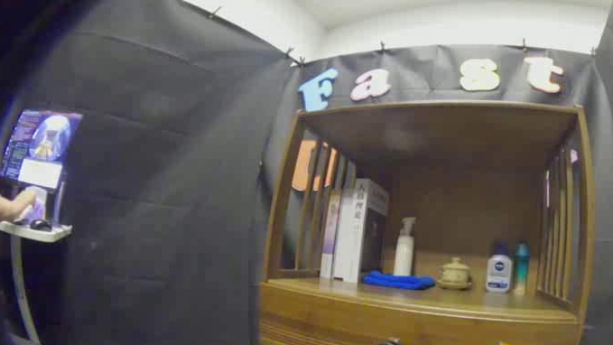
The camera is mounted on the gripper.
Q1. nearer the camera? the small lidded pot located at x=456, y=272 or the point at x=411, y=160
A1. the small lidded pot located at x=456, y=272

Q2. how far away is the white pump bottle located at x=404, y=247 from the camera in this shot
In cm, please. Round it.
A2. 66cm

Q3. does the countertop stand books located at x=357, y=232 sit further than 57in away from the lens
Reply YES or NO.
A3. NO

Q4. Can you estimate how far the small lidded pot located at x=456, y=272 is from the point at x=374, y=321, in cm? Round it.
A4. 31cm

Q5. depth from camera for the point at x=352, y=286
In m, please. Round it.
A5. 0.53m

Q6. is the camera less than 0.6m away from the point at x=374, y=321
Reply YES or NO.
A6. YES

